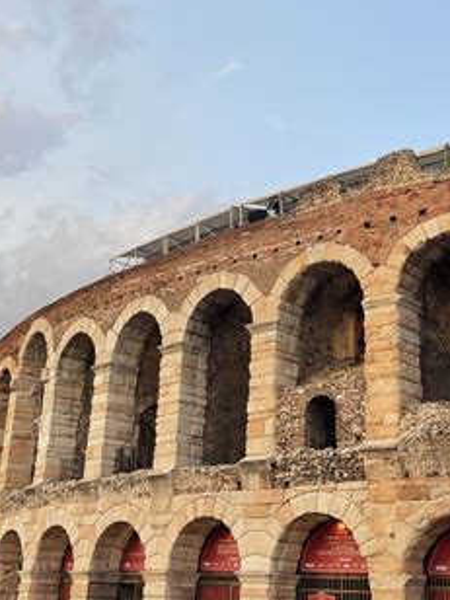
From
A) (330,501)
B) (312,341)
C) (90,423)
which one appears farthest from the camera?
(90,423)

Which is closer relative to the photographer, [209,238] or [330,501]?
[330,501]

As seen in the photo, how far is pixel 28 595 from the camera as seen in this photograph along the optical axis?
2357 cm

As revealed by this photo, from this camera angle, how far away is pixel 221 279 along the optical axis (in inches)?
803

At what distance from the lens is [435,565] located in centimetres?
1525

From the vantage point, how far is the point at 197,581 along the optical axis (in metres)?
19.5

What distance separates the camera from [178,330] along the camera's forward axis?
832 inches

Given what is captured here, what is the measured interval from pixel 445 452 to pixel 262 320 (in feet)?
18.1

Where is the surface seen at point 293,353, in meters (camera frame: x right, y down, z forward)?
(1.52, 1.18, 18.87)

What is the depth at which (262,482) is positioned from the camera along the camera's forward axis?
58.1 feet

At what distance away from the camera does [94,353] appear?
2600 cm

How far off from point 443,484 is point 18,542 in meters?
15.7

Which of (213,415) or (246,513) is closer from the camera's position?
(246,513)

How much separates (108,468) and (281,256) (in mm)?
7308

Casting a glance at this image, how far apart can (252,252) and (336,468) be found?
5699mm

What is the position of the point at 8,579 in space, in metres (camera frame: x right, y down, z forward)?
(-6.50, 8.41, 26.50)

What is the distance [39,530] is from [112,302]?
6.41 meters

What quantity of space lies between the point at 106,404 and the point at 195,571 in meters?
5.24

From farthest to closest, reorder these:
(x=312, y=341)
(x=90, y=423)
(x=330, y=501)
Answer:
1. (x=90, y=423)
2. (x=312, y=341)
3. (x=330, y=501)

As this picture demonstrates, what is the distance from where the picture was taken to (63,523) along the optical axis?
889 inches

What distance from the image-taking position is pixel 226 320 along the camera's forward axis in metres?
22.3

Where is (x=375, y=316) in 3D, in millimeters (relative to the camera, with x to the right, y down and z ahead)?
(3010, 328, 16970)

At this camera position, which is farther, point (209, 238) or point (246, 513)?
point (209, 238)
